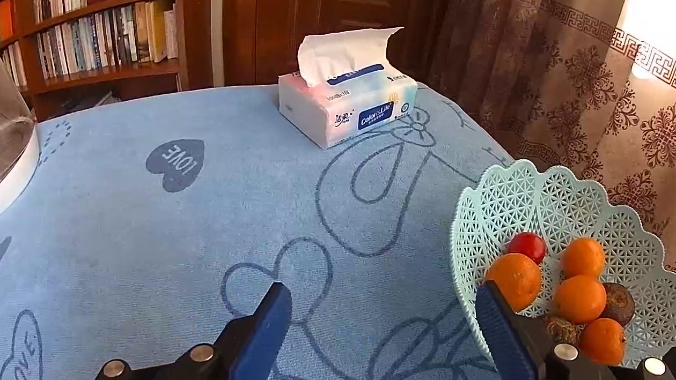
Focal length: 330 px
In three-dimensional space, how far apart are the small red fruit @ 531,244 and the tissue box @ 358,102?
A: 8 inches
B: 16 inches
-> A
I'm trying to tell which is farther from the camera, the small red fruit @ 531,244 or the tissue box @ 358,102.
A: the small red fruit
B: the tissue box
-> B
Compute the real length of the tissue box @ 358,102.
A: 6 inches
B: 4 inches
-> A
